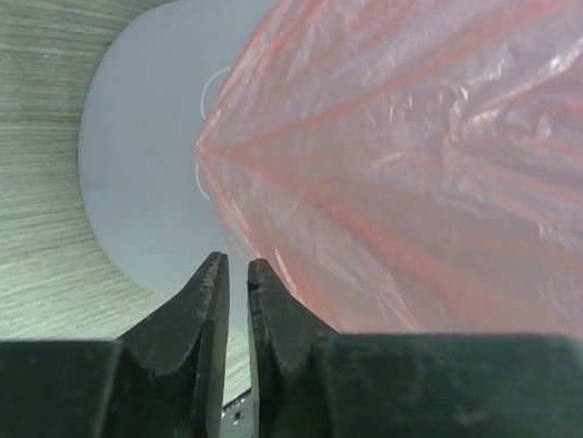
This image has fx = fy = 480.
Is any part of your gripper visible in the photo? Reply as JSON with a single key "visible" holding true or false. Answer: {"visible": true}
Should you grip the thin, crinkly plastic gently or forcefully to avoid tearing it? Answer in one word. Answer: Gently
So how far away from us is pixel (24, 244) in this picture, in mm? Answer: about 222mm
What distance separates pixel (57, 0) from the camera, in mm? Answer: about 217mm
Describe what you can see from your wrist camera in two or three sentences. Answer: A crinkled, translucent pinkish plastic sheet or bag covers much of the upper right, lying over a smooth, pale grey rounded object. Beneath them is a light surface with a wood-like grain. The dark fingers of my gripper are at the bottom of the view.
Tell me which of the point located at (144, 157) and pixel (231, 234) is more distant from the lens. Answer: the point located at (144, 157)
